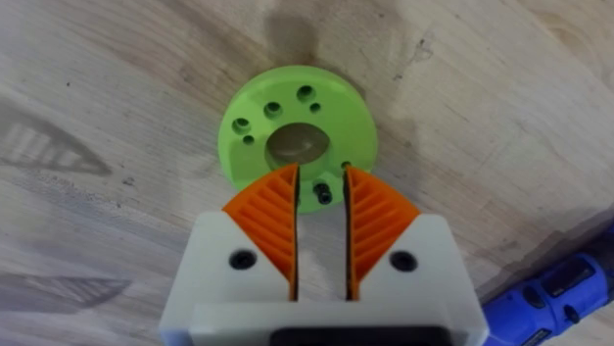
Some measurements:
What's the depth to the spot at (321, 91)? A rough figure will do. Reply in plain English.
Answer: Around 177 millimeters.
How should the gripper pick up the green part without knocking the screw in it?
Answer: Grip the rim away from the screw
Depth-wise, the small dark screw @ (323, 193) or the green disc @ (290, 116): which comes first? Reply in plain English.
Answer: The green disc, I think.
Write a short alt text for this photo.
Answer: Gripper over a green disc on a table
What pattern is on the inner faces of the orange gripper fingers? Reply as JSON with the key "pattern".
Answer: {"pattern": "parallel ridges"}
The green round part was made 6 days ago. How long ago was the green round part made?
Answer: 6 days ago
